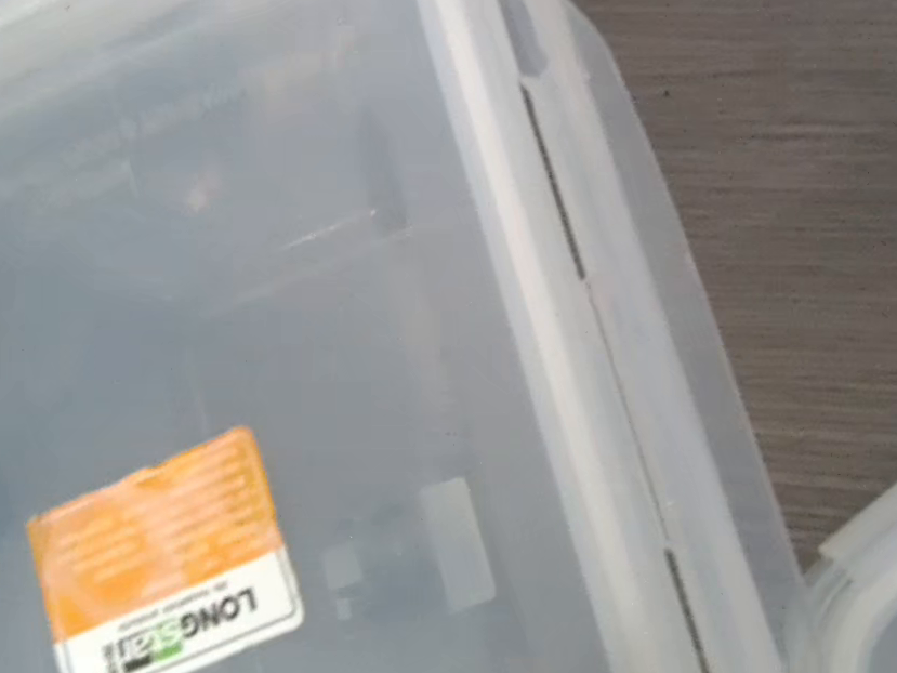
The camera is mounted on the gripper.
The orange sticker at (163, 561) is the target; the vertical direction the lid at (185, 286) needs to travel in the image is down.
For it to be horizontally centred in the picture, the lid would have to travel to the right.
